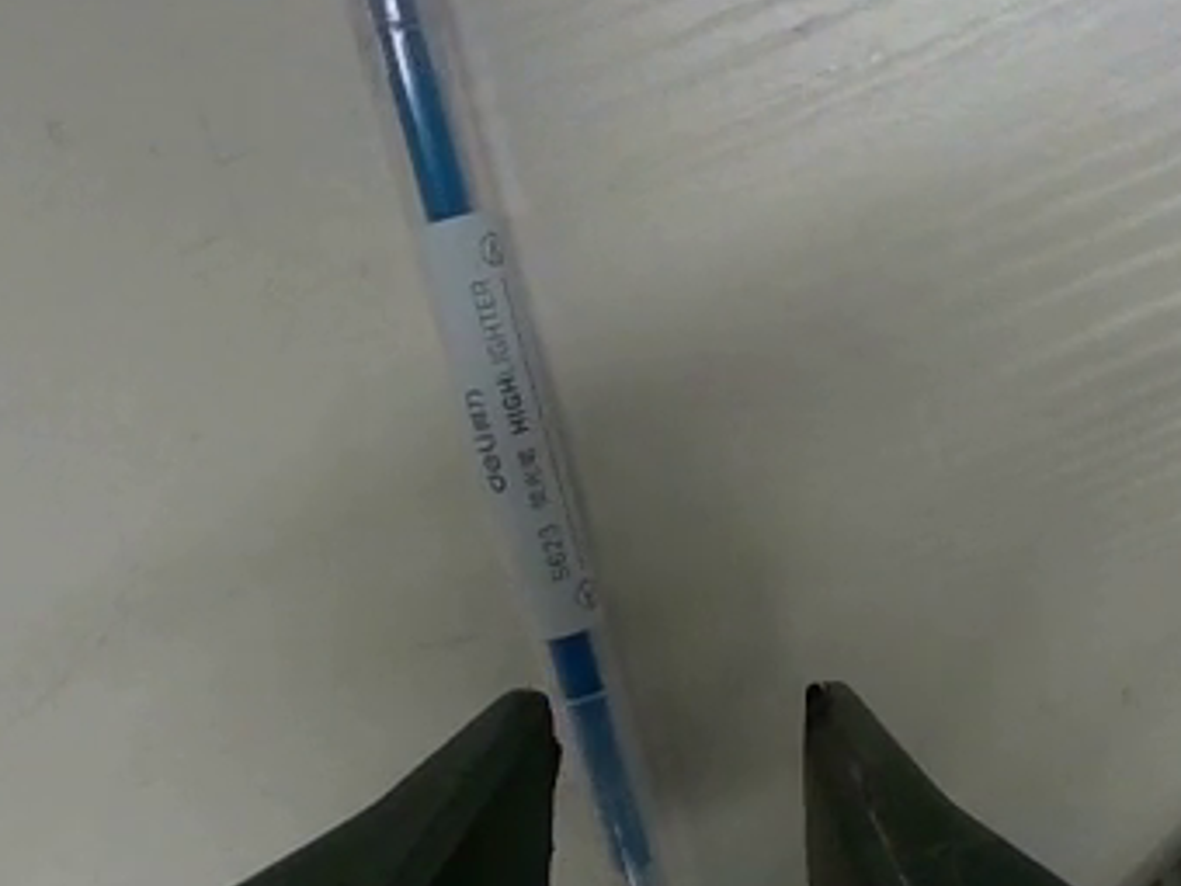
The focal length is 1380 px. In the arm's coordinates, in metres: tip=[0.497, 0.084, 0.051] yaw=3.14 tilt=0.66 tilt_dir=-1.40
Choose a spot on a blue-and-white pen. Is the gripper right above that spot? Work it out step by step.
Blue-and-white pen: at (484, 317)
Going straight down, the gripper lands at: (703, 665)
Offset right in the image ≈ -0.024 m
Offset up in the image ≈ 0.042 m
Image right, in the arm's axes = (cos(yaw), sin(yaw)) = (cos(3.14), sin(3.14)) = (-1.000, 0.002)
Image up, in the arm's axes = (-sin(yaw), cos(yaw)) = (-0.002, -1.000)
Move = offset right × image right + offset up × image up = -0.024 × (-1.000, 0.002) + 0.042 × (-0.002, -1.000) = (0.024, -0.042) m
New position = tip + move = (0.497, 0.084) + (0.024, -0.042) = (0.521, 0.042) m
Length of the move = √(0.024² + (-0.042)²) = 0.048 m
Lined up (within 0.02 m)? 0.048 ≥ 0.02, so no
